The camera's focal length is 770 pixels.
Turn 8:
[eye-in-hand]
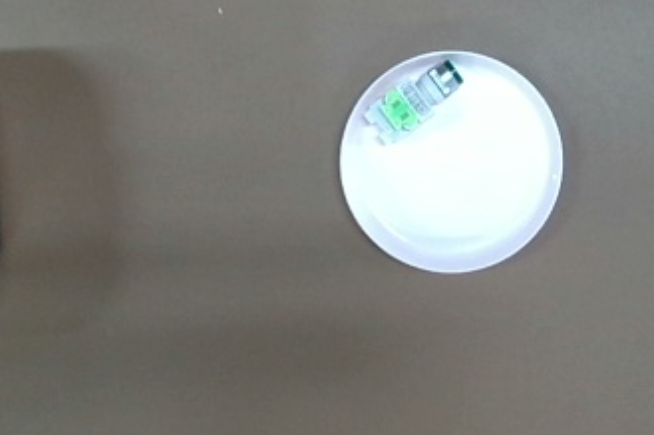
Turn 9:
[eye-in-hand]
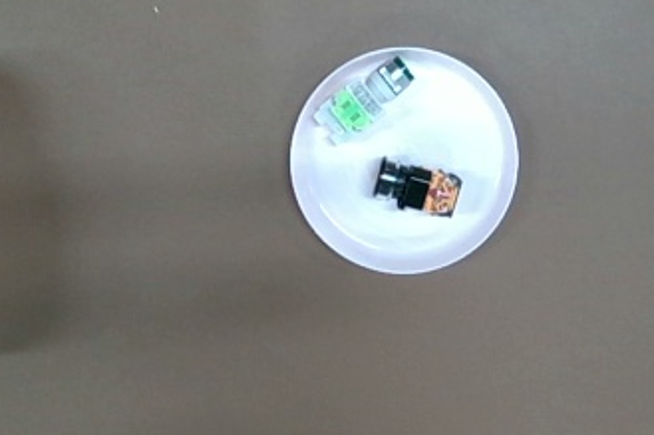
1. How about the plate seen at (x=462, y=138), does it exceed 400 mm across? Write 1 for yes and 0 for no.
0
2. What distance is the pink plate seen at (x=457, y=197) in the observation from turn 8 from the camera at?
About 658 mm from the camera.
